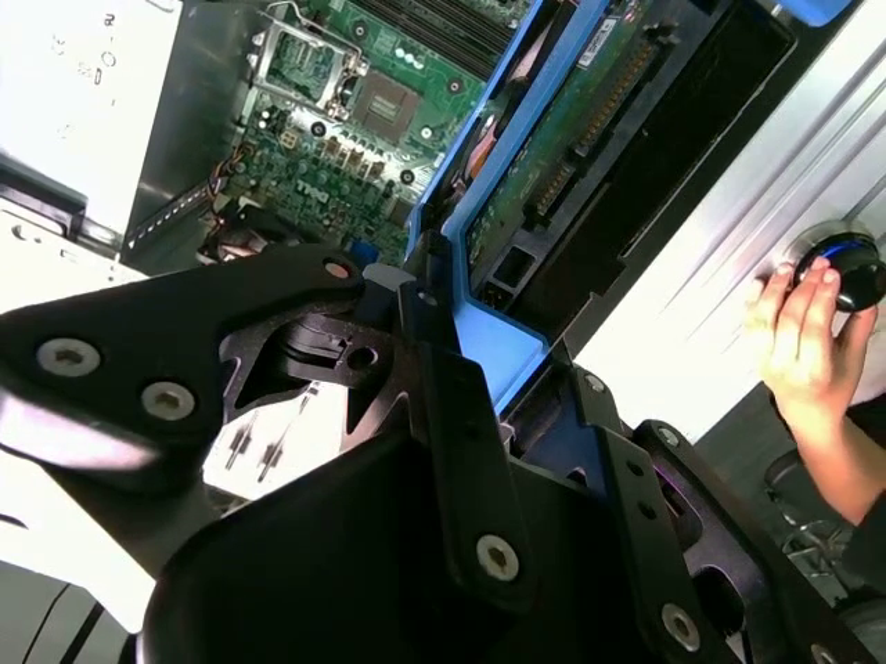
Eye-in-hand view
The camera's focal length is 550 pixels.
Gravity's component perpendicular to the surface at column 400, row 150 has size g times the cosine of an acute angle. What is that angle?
4 degrees.

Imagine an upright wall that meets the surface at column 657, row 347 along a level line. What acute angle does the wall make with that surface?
90 degrees.

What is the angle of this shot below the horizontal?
60 degrees.

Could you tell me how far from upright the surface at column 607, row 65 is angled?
16 degrees.

